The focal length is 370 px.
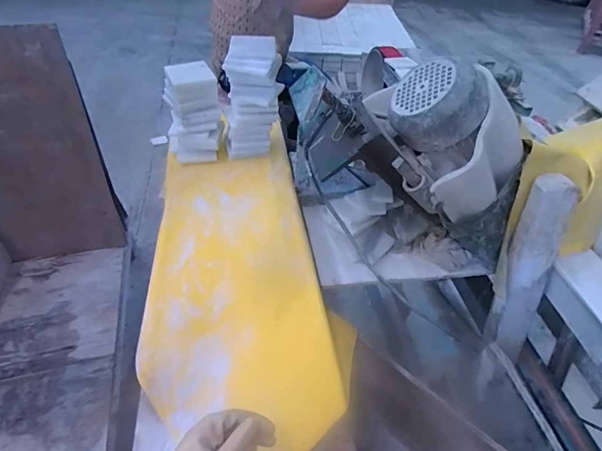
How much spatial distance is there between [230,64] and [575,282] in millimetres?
827

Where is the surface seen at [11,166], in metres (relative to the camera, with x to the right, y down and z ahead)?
(-1.015, -0.208, 1.213)

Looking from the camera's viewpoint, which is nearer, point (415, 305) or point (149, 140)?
point (415, 305)

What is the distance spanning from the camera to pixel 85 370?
3.575ft

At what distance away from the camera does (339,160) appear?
0.661 m

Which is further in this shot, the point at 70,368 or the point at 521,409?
the point at 70,368

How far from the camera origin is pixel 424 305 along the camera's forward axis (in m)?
1.664

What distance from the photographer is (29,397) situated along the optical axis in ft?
3.330

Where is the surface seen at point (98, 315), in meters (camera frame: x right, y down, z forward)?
(-0.697, 0.310, 1.211)

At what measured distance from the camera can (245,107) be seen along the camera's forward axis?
853 mm

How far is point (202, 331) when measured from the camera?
628 millimetres

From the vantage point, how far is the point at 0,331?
44.96 inches

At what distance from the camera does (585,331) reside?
0.737m

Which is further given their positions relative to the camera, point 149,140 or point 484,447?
point 149,140

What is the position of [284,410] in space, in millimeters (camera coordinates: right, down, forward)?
(-25, 275, 544)

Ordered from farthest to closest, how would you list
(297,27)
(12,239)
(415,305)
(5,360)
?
(297,27), (415,305), (12,239), (5,360)

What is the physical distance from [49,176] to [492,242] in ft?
4.662

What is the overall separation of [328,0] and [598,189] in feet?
3.814

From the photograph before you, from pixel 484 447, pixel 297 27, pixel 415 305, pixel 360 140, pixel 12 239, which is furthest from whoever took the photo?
pixel 297 27

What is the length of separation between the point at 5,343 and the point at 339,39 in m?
2.200

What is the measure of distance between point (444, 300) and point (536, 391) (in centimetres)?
74.2

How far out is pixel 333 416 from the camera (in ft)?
1.748

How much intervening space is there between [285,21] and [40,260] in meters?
1.340
